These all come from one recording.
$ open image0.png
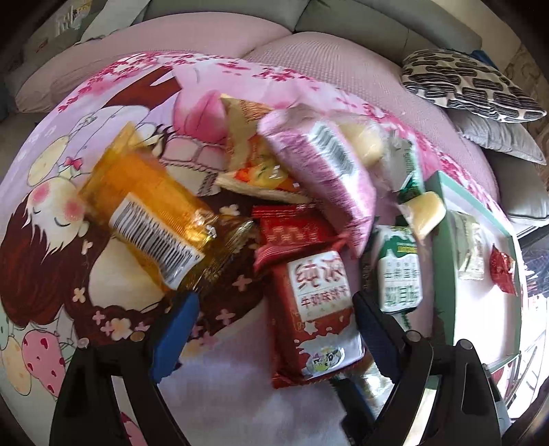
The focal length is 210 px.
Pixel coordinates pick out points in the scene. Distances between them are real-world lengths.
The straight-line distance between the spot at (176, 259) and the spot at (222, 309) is 45 mm.
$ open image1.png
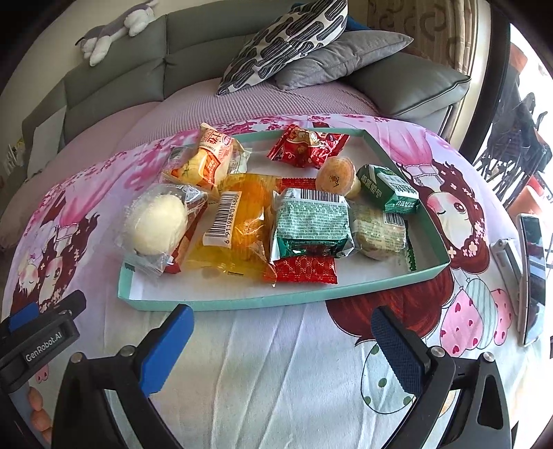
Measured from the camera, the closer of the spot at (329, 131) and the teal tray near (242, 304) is the teal tray near (242, 304).
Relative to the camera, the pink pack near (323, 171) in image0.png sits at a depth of 102 mm.
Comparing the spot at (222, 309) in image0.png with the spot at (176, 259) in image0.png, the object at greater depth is the spot at (222, 309) in image0.png.
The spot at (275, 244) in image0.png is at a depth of 130 mm.
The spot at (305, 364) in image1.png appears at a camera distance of 135 mm.
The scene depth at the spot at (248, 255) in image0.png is 134 mm.
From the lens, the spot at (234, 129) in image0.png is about 134 mm away.
